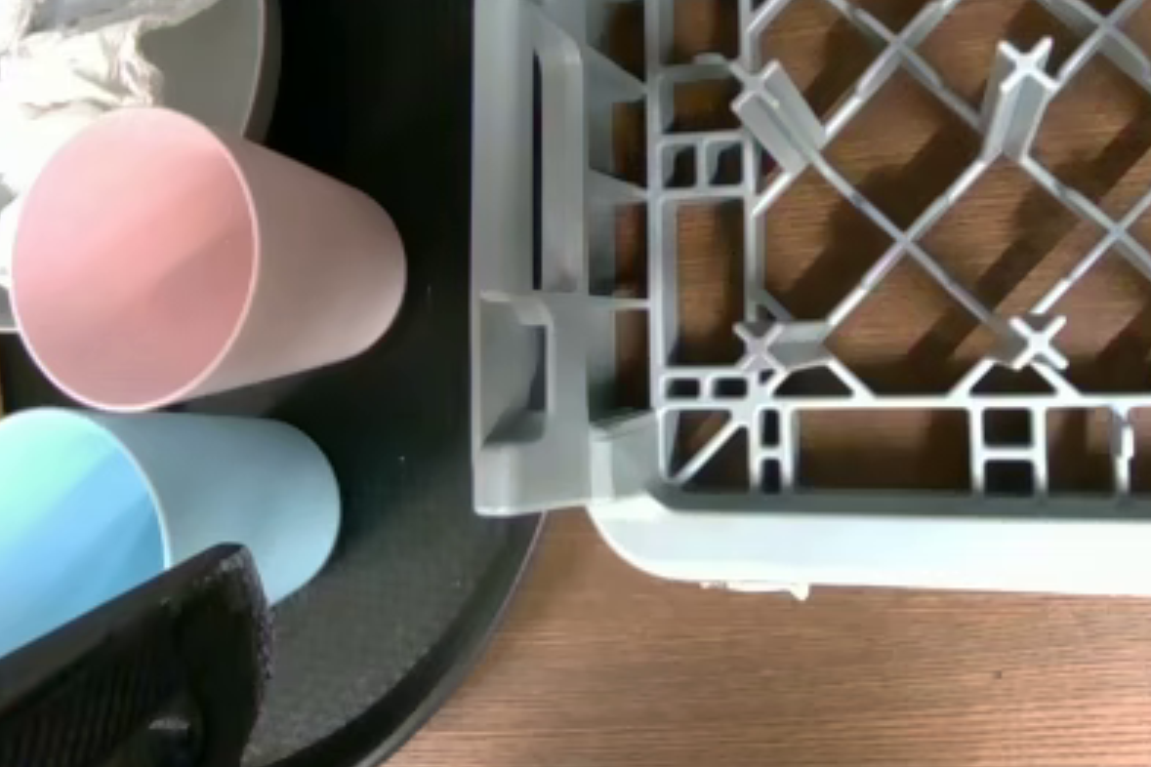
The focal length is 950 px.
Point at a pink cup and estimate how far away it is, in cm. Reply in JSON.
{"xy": [209, 267], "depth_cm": 27.6}
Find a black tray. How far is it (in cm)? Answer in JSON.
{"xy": [385, 630], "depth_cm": 30.9}
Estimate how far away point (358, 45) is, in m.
0.33
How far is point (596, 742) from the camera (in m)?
0.29
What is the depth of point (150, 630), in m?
0.08
